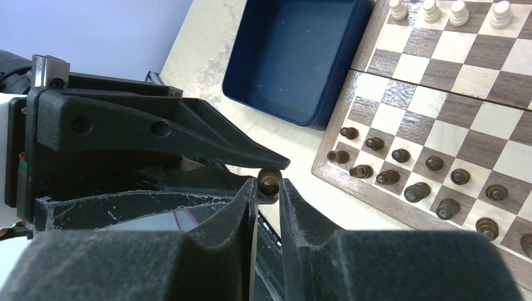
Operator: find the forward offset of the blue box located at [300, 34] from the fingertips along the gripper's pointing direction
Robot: approximately 12.7 inches
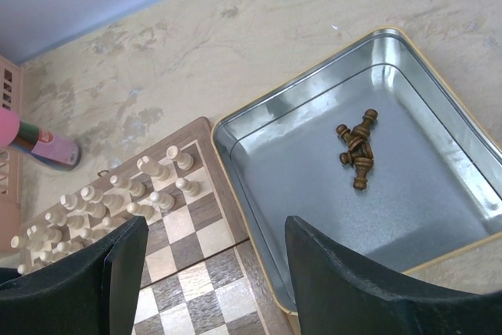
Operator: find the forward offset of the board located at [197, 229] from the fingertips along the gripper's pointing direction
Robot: approximately 3.5 inches
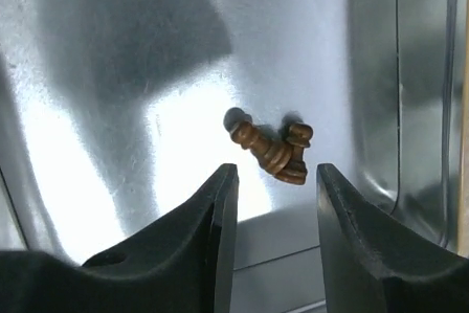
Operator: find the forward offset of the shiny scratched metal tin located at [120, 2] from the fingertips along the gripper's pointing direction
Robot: approximately 2.6 inches
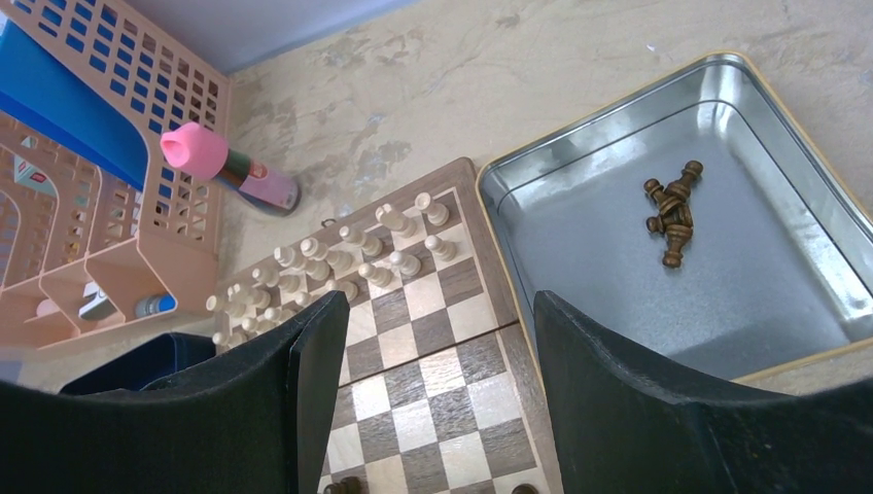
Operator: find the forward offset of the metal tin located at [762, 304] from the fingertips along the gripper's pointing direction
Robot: approximately 2.4 inches
